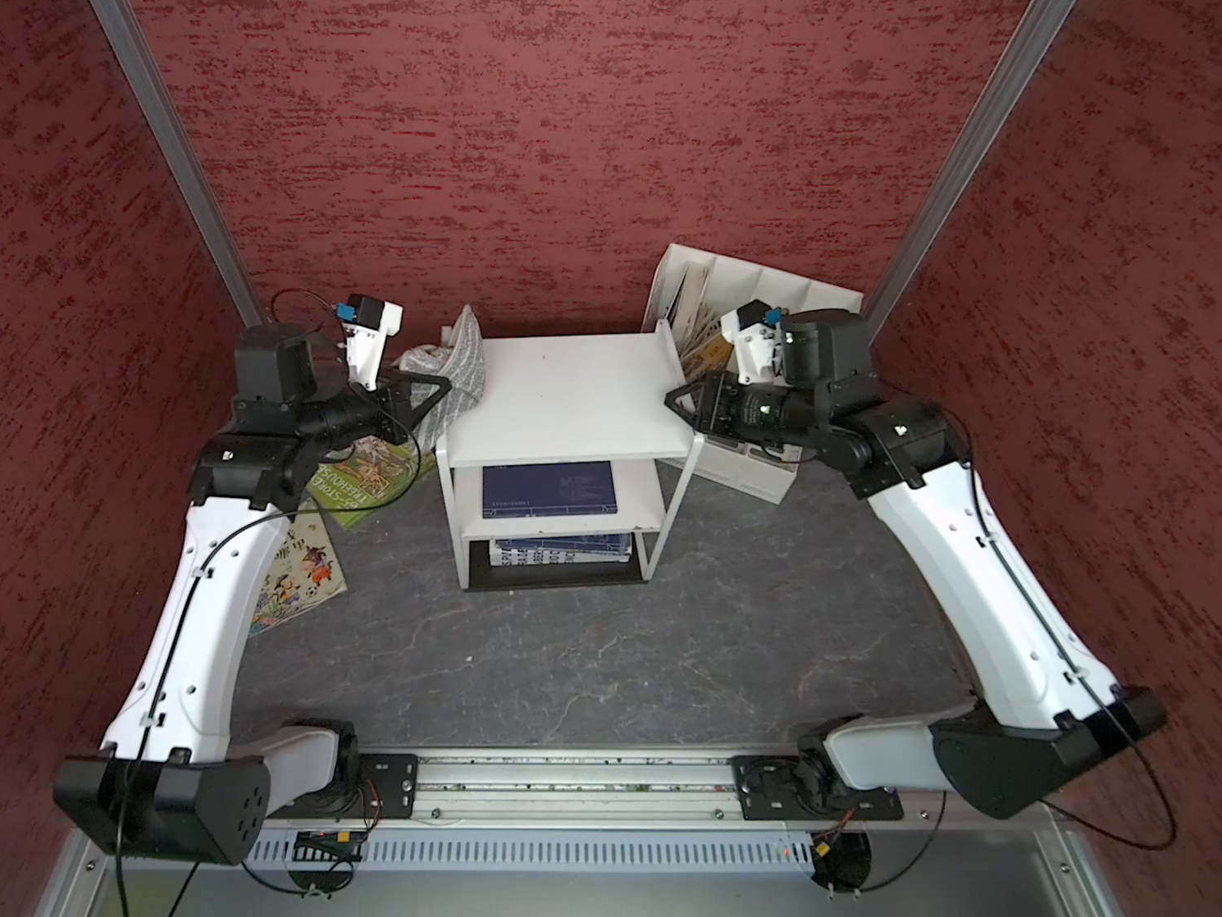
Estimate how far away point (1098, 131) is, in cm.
71.7
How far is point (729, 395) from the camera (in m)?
0.600
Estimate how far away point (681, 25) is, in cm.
78.7
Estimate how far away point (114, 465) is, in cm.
79.3
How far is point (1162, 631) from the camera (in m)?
0.637
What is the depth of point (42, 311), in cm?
67.6
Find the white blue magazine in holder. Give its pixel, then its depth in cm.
(681, 275), 103.8 cm
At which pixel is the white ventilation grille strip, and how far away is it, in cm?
(272, 850), 71.5 cm
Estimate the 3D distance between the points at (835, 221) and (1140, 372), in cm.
48.3
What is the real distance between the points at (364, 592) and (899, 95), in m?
1.085
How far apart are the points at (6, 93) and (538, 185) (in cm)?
65.5
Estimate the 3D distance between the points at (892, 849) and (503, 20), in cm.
114.9
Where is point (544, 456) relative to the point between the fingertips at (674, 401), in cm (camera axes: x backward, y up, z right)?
4.0, -6.2, -15.3
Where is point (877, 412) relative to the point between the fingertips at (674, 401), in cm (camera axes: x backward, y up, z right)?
22.2, -1.6, 11.1
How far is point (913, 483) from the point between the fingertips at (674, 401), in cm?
29.1
